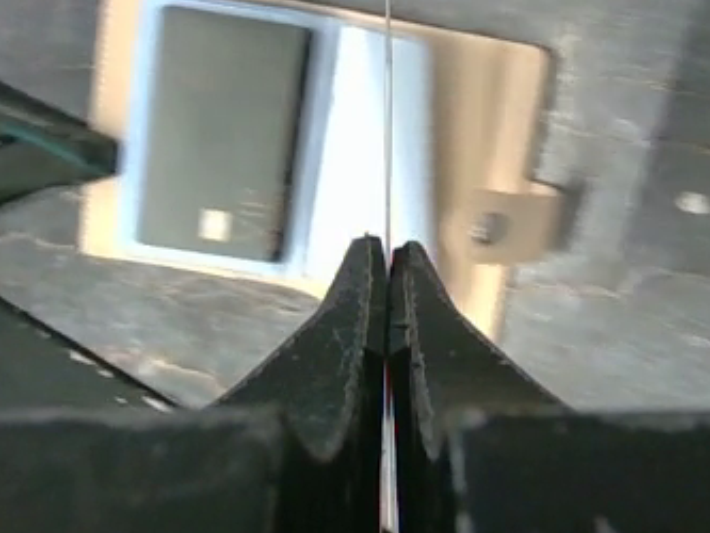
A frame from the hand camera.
For the dark grey card at [222, 160] versus the thin card at [389, 107], the item nearer the tool tip is the thin card.
